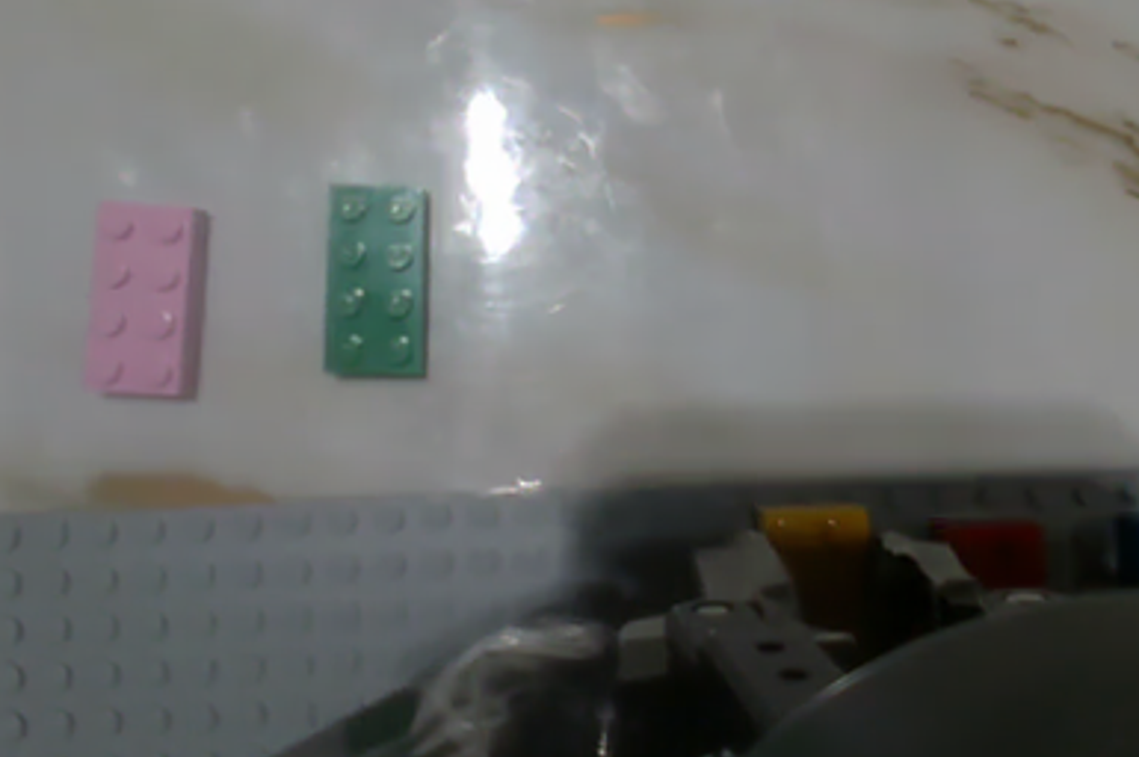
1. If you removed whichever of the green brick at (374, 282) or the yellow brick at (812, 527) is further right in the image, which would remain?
The green brick
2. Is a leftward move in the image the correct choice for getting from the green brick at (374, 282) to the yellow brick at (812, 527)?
No
